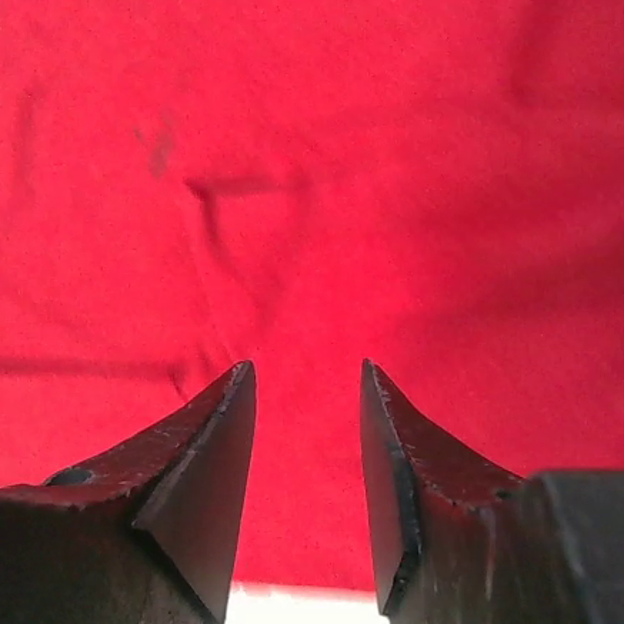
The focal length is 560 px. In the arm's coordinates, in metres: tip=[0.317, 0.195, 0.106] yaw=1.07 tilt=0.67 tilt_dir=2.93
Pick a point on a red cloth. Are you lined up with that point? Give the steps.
Red cloth: at (487, 183)
Going straight down, the gripper lands at: (362, 305)
Offset right in the image ≈ 0.047 m
Offset up in the image ≈ 0.050 m
Image right, in the arm's axes = (cos(yaw), sin(yaw)) = (cos(1.07), sin(1.07)) = (0.480, 0.877)
Image up, in the arm's axes = (-sin(yaw), cos(yaw)) = (-0.877, 0.480)
Move = offset right × image right + offset up × image up = 0.047 × (0.480, 0.877) + 0.050 × (-0.877, 0.480) = (-0.021, 0.065) m
Target = tip + move = (0.317, 0.195) + (-0.021, 0.065) = (0.296, 0.260) m
Length of the move = √((-0.021)² + 0.065²) = 0.068 m
Lined up (within 0.02 m)? 0.068 ≥ 0.02, so no
